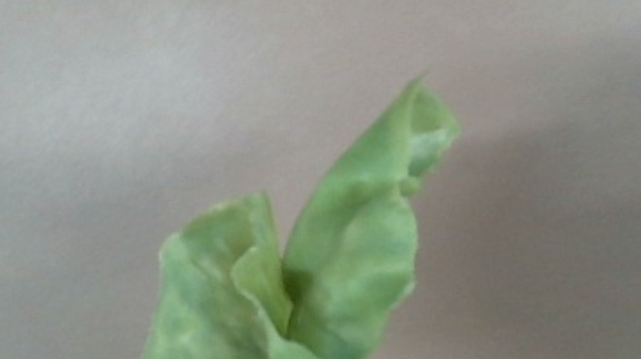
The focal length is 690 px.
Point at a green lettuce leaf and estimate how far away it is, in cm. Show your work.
Location: (298, 299)
Opposite edges: (220, 203), (374, 347)
Apparent size = sqrt((374 - 220)^2 + (347 - 203)^2) = 211 px
Real size ≈ 4.6 cm
Depth = focal length * real size / apparent size = 690 * 4.6 / 211 = 15.0 cm
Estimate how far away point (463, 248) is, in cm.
31.6
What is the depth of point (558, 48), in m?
0.304
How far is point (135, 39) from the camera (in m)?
0.319
